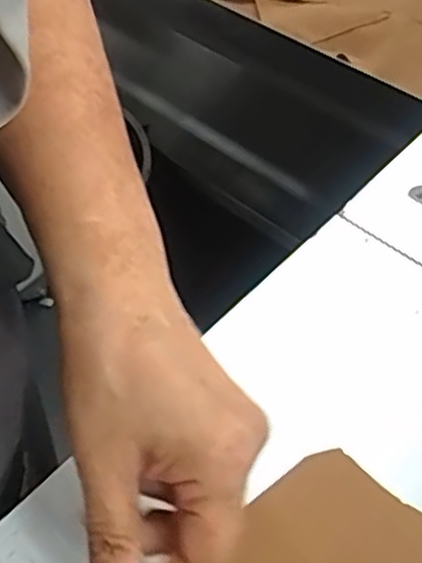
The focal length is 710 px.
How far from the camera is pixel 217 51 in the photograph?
5.038ft

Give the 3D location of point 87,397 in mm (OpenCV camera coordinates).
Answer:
(-47, 42, 270)

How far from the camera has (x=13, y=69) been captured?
0.20 meters

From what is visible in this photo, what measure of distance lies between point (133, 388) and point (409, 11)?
0.67m

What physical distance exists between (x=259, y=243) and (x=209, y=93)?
1.834ft

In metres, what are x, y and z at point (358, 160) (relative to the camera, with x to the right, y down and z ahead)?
(0.302, -0.251, 1.440)

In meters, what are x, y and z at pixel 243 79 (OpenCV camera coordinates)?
(0.073, -0.457, 1.552)

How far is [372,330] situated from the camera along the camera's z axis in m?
0.42

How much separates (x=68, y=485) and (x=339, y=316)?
182 mm

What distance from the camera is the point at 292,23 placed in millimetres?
836

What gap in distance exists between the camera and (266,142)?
161.5cm

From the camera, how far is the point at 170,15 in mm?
965

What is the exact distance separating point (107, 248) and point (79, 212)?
0.061ft

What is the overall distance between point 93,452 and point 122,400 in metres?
0.02

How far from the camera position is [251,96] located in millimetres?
1569

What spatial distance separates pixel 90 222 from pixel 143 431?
0.08m

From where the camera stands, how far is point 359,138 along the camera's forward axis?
1.40 metres

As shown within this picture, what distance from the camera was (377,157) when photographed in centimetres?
138.7
